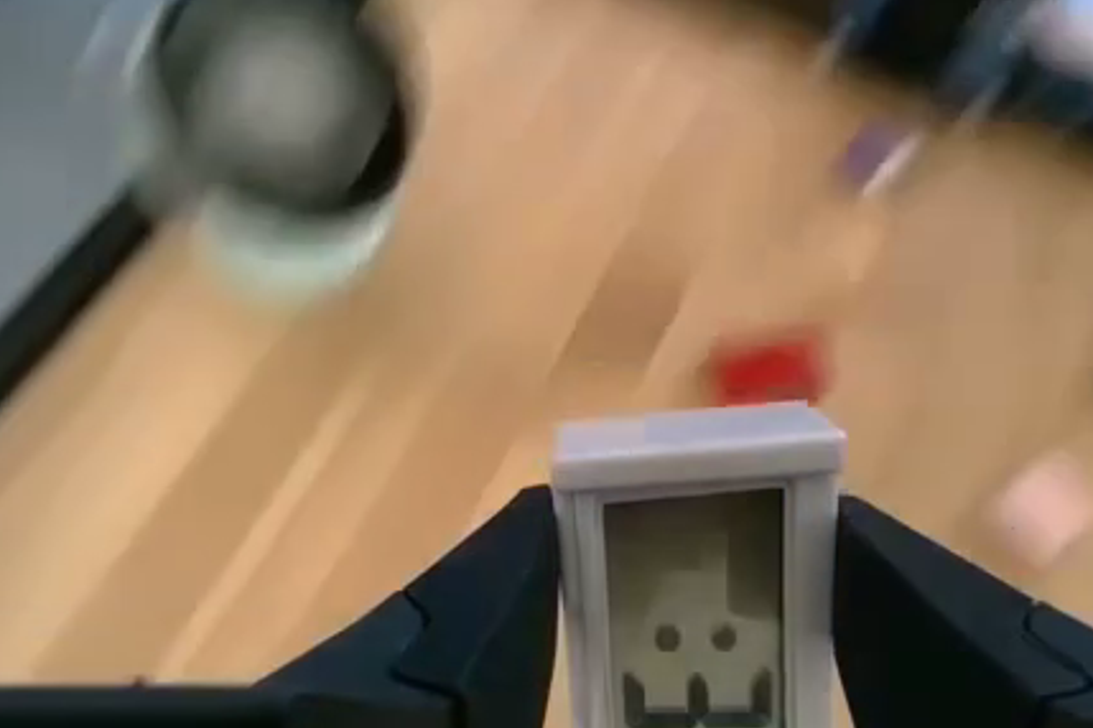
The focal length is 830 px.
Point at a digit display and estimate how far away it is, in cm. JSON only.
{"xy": [691, 546], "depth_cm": 9.9}
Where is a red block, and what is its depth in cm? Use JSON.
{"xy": [765, 372], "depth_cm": 45.3}
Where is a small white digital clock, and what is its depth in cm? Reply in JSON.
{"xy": [691, 490], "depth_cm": 9.6}
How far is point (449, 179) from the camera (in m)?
0.506
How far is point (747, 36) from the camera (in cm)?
58.5
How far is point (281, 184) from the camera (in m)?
0.362
